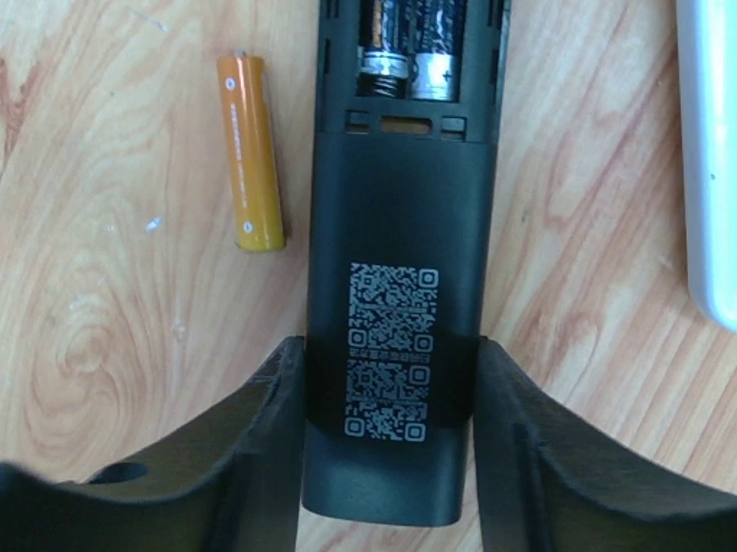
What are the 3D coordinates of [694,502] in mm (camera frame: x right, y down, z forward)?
(32, 22, 59)

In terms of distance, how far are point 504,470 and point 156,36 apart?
0.119m

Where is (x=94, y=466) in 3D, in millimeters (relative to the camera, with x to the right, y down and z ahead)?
(-73, 51, 169)

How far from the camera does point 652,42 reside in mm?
132

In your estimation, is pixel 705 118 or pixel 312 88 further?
pixel 312 88

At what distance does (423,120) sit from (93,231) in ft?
0.283

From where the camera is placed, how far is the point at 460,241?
0.126 meters

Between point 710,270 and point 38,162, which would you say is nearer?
point 710,270

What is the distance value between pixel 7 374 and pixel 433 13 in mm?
139

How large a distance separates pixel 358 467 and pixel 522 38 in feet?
0.328

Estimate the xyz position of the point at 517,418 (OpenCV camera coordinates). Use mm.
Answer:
(23, 22, 96)

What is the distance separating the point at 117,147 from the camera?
0.491 ft

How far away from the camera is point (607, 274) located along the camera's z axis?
0.143 metres

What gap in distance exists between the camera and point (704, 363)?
0.145 meters

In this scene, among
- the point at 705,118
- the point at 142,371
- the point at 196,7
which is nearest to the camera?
the point at 705,118

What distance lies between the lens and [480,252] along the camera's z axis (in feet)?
0.421

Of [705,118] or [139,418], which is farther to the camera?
[139,418]

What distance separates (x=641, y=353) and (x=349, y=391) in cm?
7.1

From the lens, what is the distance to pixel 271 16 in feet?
0.458

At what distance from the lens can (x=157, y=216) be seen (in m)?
0.152

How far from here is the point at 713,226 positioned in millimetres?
124

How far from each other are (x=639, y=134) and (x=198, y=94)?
0.100 m

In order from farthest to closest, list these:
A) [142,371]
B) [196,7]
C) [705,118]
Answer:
1. [142,371]
2. [196,7]
3. [705,118]
